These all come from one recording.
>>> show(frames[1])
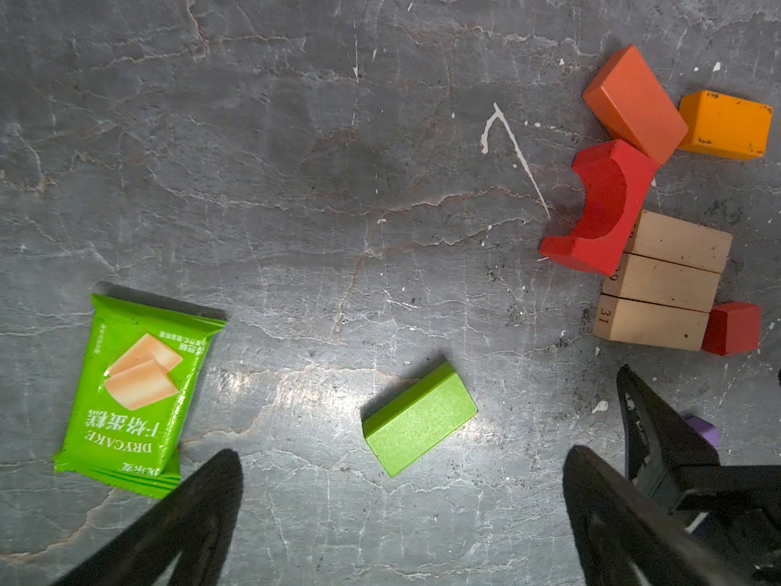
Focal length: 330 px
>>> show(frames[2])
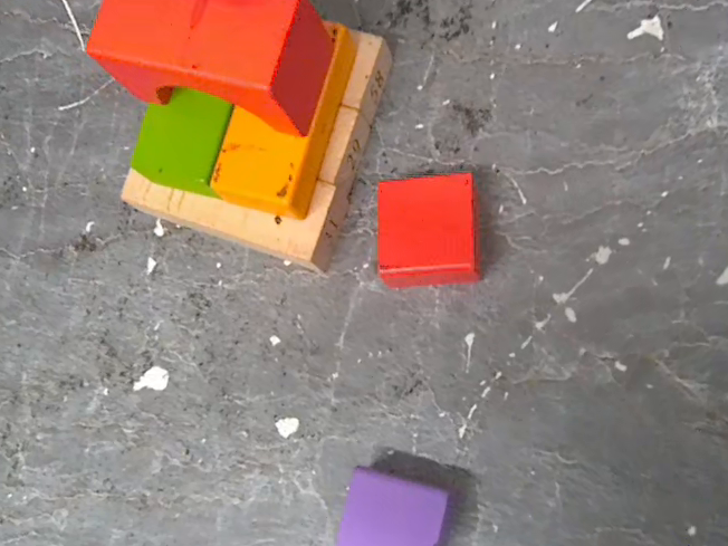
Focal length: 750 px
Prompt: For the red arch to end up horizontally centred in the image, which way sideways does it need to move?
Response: Right

